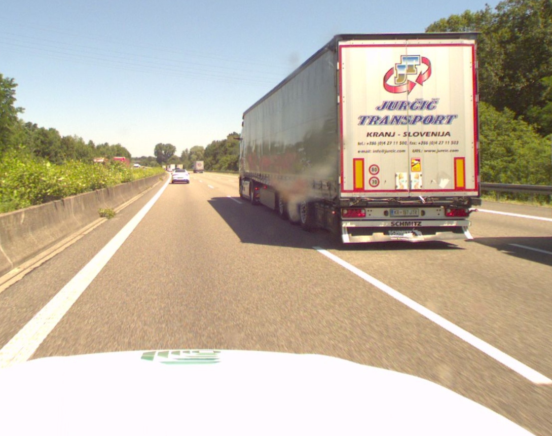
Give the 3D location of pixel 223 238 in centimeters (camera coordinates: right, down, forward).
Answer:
(-120, 41, 1059)

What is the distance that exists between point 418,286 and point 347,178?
8.74 ft

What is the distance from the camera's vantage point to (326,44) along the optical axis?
9626mm

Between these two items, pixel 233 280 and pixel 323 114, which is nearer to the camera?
pixel 233 280

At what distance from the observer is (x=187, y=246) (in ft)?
31.1

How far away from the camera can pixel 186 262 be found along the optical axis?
7.87 metres

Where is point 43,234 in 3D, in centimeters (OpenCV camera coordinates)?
(-459, 35, 906)

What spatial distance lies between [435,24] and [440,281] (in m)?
3.98

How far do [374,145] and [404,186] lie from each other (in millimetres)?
789

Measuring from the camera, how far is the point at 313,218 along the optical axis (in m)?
11.3

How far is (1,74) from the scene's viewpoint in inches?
2388

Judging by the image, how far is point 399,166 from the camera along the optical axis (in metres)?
8.25

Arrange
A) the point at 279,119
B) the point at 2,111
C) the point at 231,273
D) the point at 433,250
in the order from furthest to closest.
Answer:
the point at 2,111
the point at 279,119
the point at 433,250
the point at 231,273

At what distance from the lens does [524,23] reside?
27.5ft

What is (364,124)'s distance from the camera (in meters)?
8.09

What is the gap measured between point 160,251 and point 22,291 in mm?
3267

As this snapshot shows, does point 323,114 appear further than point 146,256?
Yes

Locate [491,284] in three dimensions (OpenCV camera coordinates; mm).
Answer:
(2576, 770, 6974)

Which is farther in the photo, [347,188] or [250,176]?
[250,176]

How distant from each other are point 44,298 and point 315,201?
688 cm

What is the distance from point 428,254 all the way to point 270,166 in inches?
308

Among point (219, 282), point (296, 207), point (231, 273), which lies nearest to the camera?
point (219, 282)

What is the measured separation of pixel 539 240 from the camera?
1086 centimetres
